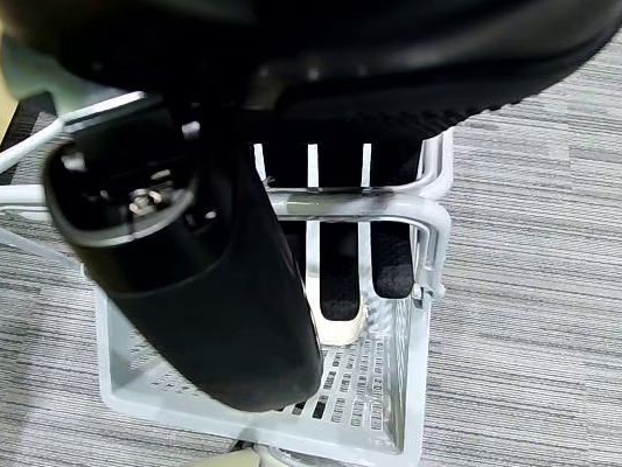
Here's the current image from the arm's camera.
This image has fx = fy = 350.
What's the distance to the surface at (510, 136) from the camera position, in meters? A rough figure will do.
0.76 meters
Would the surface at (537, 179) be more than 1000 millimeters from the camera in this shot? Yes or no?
no
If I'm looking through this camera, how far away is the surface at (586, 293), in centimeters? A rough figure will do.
64 centimeters
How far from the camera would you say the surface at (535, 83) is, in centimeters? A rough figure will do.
5 centimeters
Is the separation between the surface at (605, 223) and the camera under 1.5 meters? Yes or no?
yes
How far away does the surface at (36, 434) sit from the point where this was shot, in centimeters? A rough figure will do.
58 centimeters
